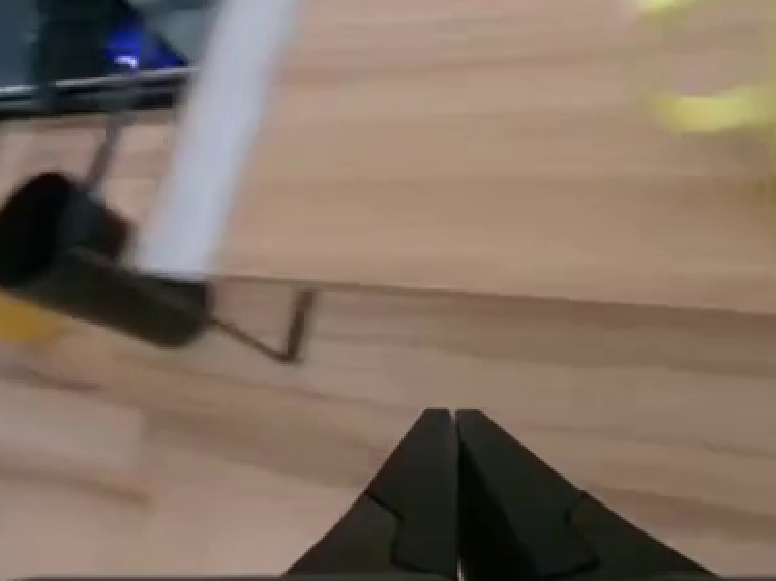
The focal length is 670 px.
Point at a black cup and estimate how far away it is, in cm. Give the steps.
Position in the image: (56, 209)
Edges: (2, 207), (177, 345)
Size in the image = √((177 - 2)² + (345 - 207)²) = 223 px
Actual size ≈ 13.7 cm
Depth = focal length · actual size / size in the image = 670 · 13.7 / 223 = 41.2 cm
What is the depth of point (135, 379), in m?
0.488
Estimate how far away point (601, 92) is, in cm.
24.5
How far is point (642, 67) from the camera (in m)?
0.242
